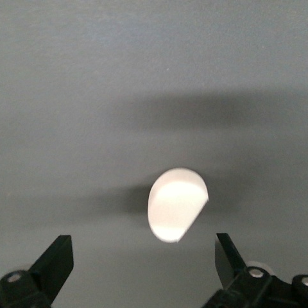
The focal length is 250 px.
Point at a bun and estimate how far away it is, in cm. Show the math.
Position in the image: (176, 205)
Endpoints: (153, 233), (194, 172)
Span in the image = sqrt((194 - 153)^2 + (233 - 172)^2) = 73 px
True span: about 6.7 cm
Distance = focal length * true span / span in the image = 250 * 6.7 / 73 = 22.9 cm
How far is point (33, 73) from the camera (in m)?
0.208
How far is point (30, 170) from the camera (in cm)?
23.8
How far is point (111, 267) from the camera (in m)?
0.278
